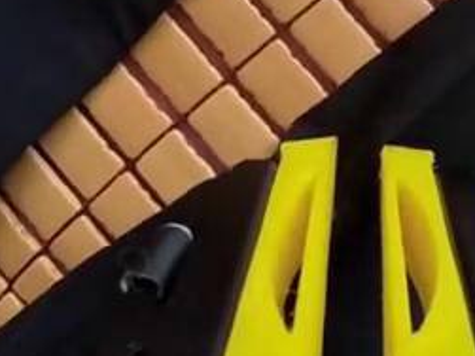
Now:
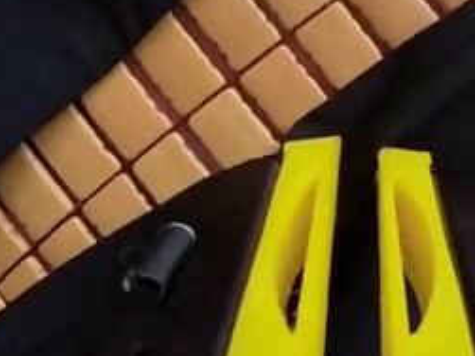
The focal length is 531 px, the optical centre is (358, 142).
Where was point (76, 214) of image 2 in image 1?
[84, 214]
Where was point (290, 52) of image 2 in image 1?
[286, 46]
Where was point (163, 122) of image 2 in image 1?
[164, 120]
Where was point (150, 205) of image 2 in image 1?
[158, 205]
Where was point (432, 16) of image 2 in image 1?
[427, 6]
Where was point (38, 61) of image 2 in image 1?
[41, 66]
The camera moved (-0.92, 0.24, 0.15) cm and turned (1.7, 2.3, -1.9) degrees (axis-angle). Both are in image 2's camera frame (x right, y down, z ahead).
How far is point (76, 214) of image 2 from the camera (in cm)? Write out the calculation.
In image 1: (84, 214)
Lens distortion: too large to triangulate
Depth ≈ 19.3 cm
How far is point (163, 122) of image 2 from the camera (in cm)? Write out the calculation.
In image 1: (164, 120)
Lens distortion: too large to triangulate
Depth ≈ 19.6 cm
